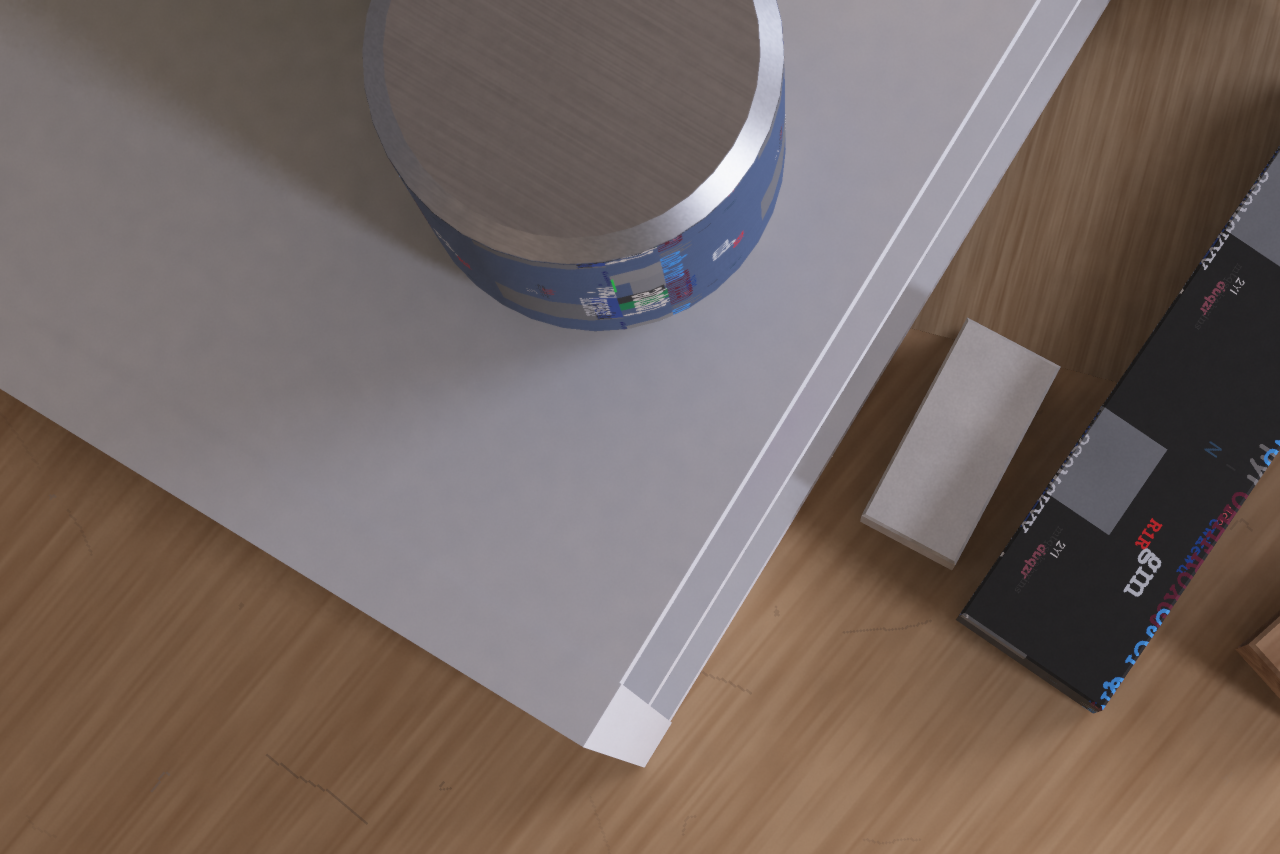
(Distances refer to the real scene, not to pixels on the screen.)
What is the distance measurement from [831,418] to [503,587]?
1.106ft

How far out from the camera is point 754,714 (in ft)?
3.83

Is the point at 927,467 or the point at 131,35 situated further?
the point at 927,467

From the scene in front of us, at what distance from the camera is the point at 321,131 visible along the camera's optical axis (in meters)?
0.84

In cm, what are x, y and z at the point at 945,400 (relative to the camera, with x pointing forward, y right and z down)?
(114.7, 8.4, -0.7)

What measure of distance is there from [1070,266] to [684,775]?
179 millimetres

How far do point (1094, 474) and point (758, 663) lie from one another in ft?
0.36

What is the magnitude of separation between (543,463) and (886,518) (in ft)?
1.05

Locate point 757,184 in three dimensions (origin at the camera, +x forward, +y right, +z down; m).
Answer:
(0.763, 0.021, -0.044)

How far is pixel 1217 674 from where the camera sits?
1.16 metres

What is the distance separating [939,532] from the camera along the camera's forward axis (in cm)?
114.4

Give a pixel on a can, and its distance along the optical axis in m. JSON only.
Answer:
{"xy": [585, 144], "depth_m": 0.730}

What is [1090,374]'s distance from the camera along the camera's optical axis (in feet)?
3.85

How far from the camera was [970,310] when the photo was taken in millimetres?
1175

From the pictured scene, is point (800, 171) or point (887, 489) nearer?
point (800, 171)

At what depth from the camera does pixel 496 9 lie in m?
0.73

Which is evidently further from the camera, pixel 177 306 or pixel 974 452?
pixel 974 452

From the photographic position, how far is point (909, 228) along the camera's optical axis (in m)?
1.00
